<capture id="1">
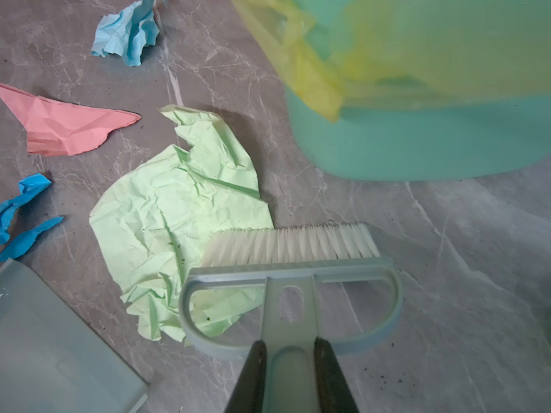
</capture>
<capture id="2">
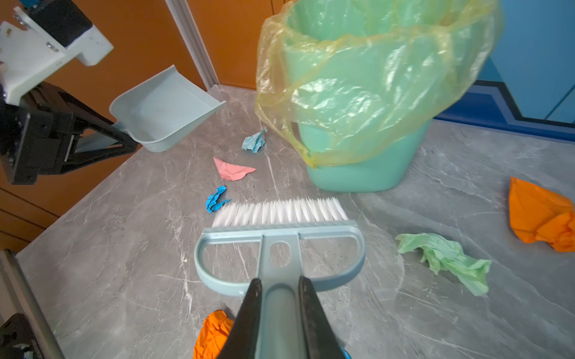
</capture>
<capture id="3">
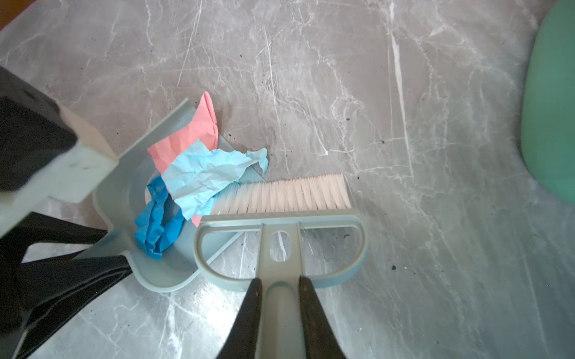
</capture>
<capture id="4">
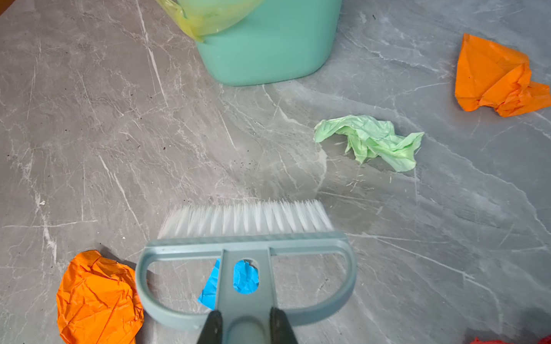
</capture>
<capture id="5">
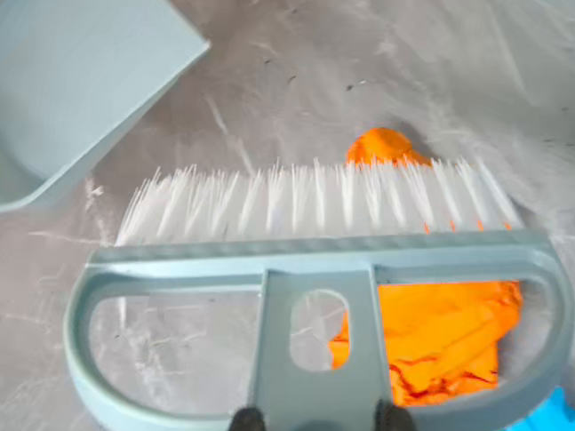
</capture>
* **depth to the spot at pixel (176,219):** 0.132 metres
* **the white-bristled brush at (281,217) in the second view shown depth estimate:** 0.129 metres
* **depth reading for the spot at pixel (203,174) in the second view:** 0.505 metres
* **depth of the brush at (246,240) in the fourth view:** 0.117 metres
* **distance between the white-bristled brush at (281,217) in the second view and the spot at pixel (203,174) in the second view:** 0.424 metres
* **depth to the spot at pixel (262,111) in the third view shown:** 0.193 metres
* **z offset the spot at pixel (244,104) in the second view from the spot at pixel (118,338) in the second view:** 0.346 metres
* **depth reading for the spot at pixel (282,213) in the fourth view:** 0.141 metres
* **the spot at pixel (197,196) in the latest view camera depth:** 0.139 metres
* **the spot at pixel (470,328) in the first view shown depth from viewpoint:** 0.149 metres
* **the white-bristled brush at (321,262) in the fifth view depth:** 0.119 metres
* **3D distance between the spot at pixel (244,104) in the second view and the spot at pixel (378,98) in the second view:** 0.542 metres
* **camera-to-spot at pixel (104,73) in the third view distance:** 0.232 metres
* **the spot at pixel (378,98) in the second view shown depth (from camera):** 0.189 metres
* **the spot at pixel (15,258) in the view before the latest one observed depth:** 0.282 metres
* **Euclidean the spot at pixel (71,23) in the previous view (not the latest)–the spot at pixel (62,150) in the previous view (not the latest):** 0.283 metres
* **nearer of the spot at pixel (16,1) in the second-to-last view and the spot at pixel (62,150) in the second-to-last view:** The spot at pixel (62,150) in the second-to-last view
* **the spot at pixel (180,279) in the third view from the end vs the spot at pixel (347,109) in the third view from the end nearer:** The spot at pixel (180,279) in the third view from the end
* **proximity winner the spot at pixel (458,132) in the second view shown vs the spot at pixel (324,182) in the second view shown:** The spot at pixel (324,182) in the second view shown
